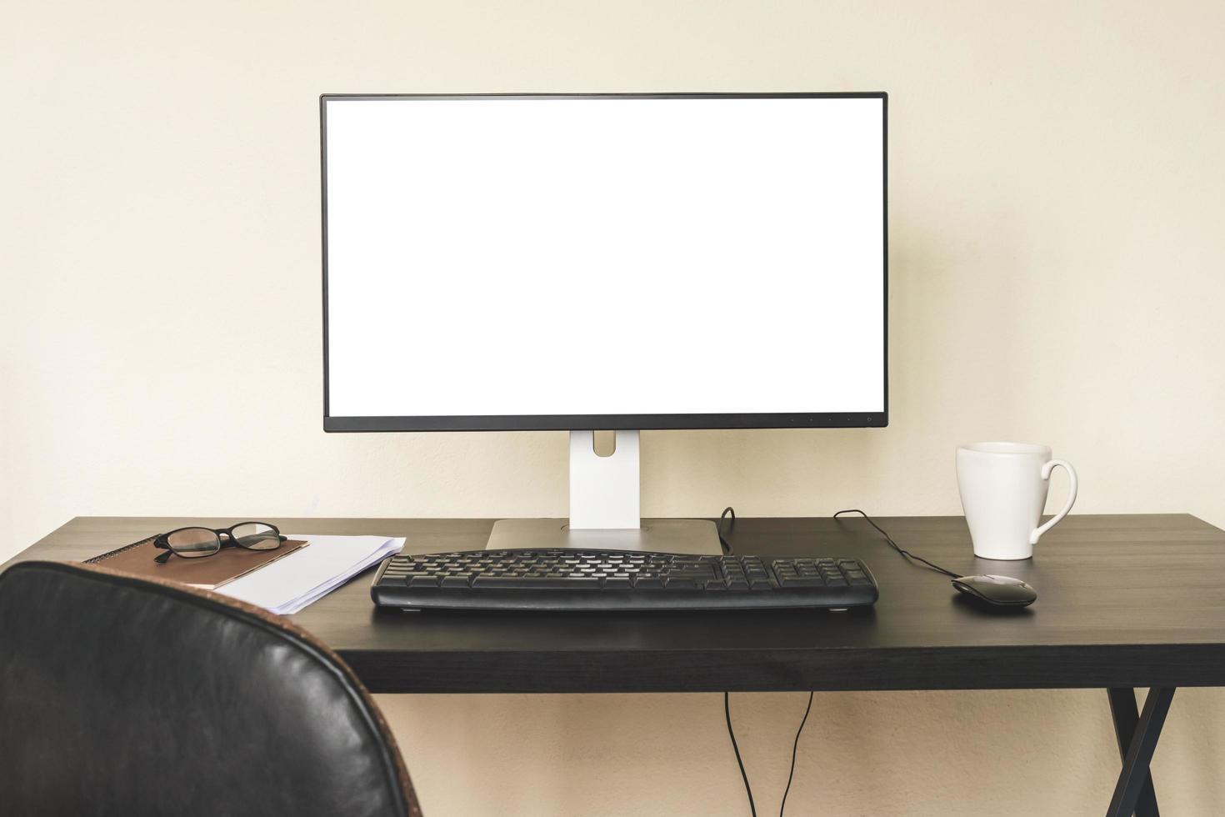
How much extra depth does the computer monitor at (604, 274) have over the black keyboard at (620, 581)?

0.17m

What's the distance from my viewpoint to the brown leather notebook?

1.14m

Taking 1.8m as the threshold, is the eyeglasses beyond it from the camera?

No

I need to know if the point at (337, 217) is closer than 0.51m to the camera.

No

